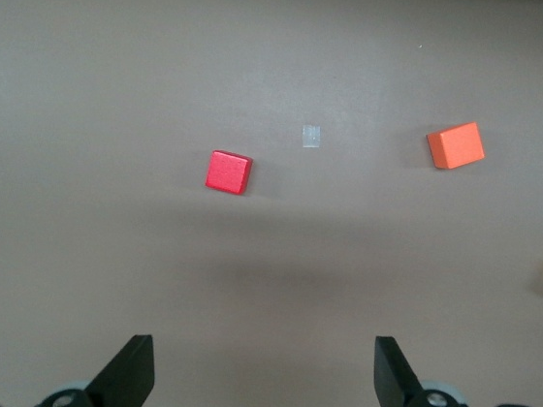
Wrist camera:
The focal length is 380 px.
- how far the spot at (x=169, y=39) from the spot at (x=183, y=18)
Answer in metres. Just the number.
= 0.034
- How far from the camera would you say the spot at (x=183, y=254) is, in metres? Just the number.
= 0.560
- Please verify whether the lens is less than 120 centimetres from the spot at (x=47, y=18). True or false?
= True.
